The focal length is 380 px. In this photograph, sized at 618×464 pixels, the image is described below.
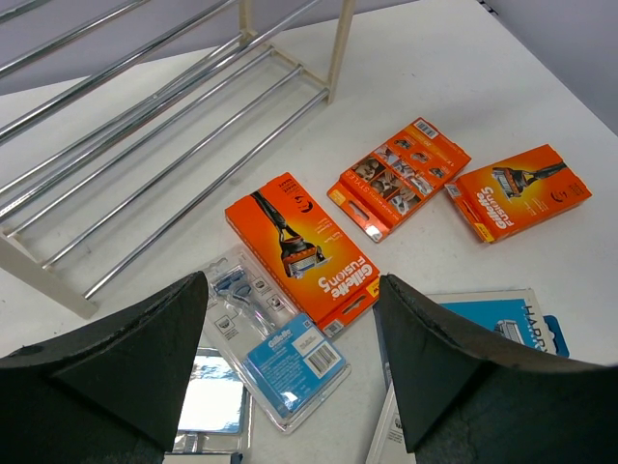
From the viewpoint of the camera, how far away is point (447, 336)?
0.085 m

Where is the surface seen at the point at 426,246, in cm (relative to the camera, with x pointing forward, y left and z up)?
(49.3, -15.5, -1.4)

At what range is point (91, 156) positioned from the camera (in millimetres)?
473

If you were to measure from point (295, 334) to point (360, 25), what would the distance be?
57.4cm

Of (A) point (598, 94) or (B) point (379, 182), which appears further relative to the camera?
(A) point (598, 94)

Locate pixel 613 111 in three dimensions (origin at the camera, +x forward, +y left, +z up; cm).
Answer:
(67.0, -54.7, 22.2)

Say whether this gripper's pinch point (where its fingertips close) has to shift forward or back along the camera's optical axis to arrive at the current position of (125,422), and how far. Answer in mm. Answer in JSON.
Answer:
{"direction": "back", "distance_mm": 67}

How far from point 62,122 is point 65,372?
0.569 meters

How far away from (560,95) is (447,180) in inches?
13.23

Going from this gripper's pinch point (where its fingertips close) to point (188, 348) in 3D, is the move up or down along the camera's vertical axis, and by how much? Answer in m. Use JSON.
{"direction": "down", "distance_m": 0.020}

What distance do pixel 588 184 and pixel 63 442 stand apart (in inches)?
27.61

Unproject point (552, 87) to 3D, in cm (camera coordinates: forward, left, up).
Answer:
(66.7, -43.7, 26.4)

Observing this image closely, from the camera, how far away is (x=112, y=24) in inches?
20.73

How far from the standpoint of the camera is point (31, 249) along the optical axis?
0.433m

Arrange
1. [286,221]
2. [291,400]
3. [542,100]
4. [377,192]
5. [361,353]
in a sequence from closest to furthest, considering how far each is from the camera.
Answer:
1. [291,400]
2. [361,353]
3. [286,221]
4. [377,192]
5. [542,100]

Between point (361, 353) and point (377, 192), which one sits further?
point (377, 192)

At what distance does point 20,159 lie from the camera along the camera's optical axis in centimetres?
48.1

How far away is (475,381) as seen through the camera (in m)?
0.067

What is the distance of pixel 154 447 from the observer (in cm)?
9.8

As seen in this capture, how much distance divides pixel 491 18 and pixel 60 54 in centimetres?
76.0

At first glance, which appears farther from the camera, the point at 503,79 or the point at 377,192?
the point at 503,79

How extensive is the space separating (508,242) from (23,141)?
65.8cm

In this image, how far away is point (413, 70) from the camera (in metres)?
0.645

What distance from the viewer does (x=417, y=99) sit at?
61.4 centimetres

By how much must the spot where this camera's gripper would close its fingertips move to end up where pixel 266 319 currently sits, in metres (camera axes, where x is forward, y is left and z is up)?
(0.261, 0.039, -0.073)

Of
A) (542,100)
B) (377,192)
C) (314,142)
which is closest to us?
(377,192)

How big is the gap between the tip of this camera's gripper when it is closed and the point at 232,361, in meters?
0.267
